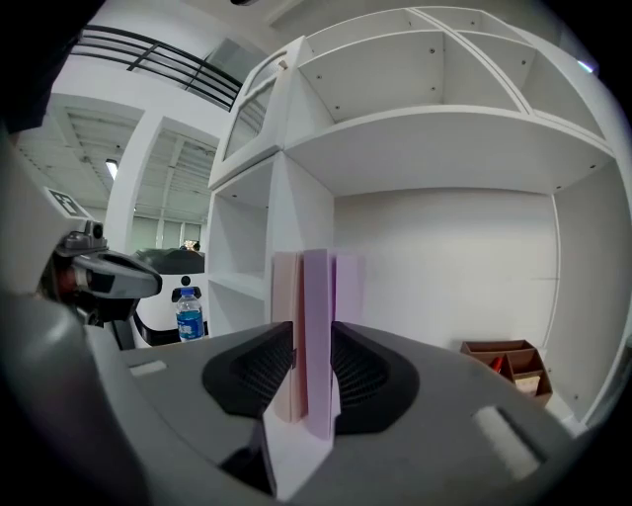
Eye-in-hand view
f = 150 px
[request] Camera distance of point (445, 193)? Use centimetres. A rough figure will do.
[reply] roughly 31 cm
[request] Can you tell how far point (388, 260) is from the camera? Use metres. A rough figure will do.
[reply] roughly 0.39 m
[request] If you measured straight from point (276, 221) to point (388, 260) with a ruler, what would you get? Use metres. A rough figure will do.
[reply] roughly 0.32 m
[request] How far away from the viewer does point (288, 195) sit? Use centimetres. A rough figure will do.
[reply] roughly 25 cm
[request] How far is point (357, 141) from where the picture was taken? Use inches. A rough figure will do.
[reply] roughly 8 in
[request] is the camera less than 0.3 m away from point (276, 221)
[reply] yes
